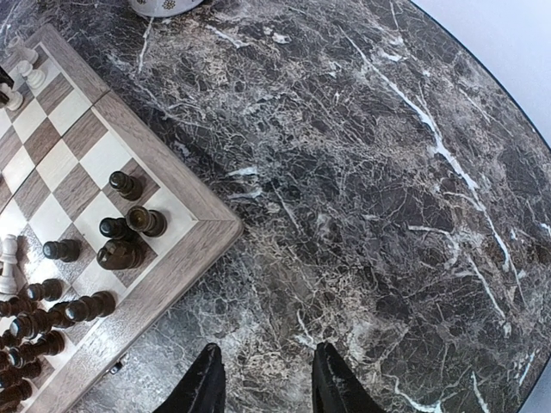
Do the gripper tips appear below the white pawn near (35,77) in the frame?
yes
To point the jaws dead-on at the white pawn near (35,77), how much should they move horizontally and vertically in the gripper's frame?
left: 193 millimetres, up: 109 millimetres
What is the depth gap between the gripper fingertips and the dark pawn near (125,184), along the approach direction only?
85 millimetres
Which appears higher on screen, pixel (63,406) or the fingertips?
the fingertips
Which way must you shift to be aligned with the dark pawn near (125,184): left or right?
left
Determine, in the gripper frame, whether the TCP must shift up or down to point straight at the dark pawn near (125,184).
up
